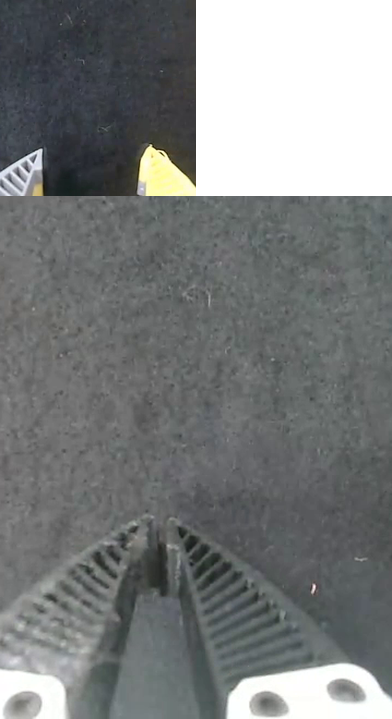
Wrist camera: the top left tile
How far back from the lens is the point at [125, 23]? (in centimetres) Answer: It's about 13.7 cm away.
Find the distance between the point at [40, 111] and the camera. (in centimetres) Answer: Approximately 13.2 cm.
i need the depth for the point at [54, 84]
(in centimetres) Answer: 13.3 cm or so.
